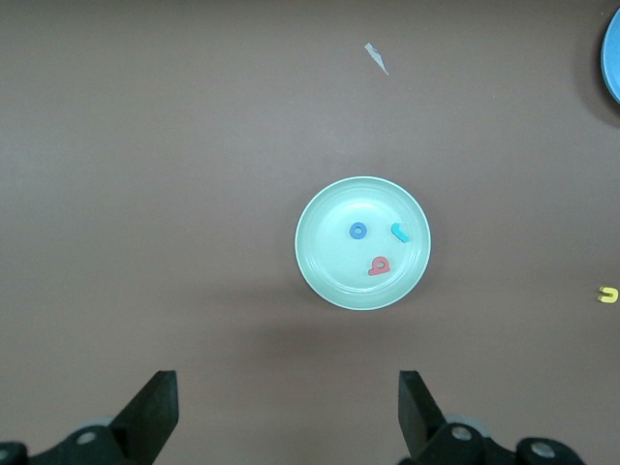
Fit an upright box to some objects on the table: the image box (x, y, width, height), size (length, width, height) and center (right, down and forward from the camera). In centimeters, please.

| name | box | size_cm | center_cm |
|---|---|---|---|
| mint green plate | [295, 176, 136, 134] | [19.3, 19.2, 2.3] | [7.8, 1.6, 56.2] |

